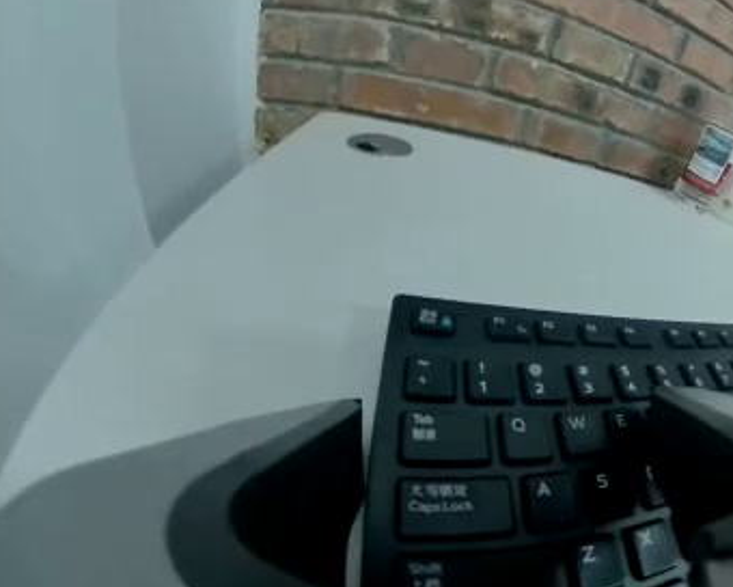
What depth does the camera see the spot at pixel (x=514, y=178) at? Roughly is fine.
Roughly 11 inches.
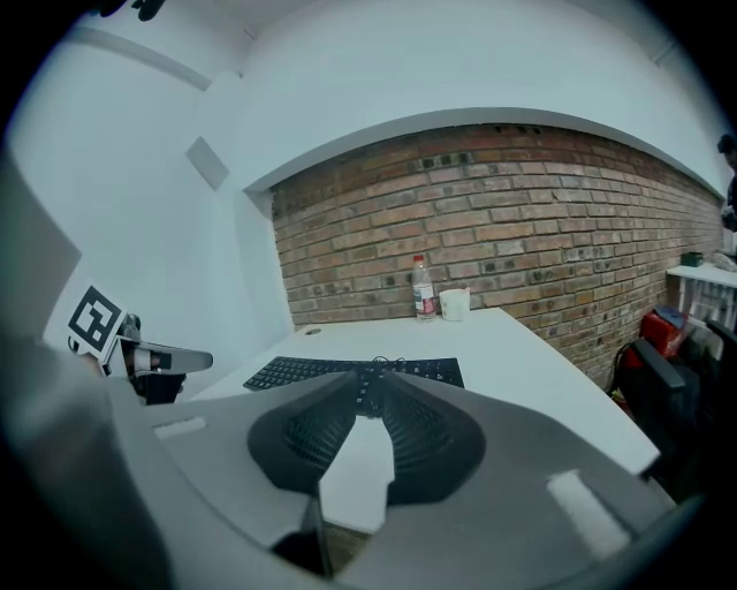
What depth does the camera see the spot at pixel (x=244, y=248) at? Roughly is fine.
Roughly 24 inches.
